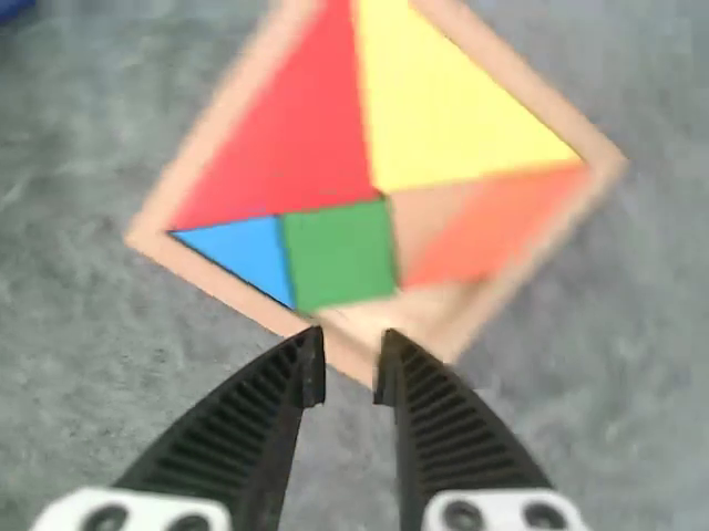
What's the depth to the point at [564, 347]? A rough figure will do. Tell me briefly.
Somewhere near 207 mm.
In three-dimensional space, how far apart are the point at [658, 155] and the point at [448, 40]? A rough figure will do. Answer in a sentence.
My estimate is 91 mm.
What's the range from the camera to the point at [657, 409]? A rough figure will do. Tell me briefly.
About 221 mm from the camera.
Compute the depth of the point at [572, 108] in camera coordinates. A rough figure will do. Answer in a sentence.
Its depth is about 178 mm.
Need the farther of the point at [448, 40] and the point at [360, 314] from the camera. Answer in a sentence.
The point at [360, 314] sits farther back.
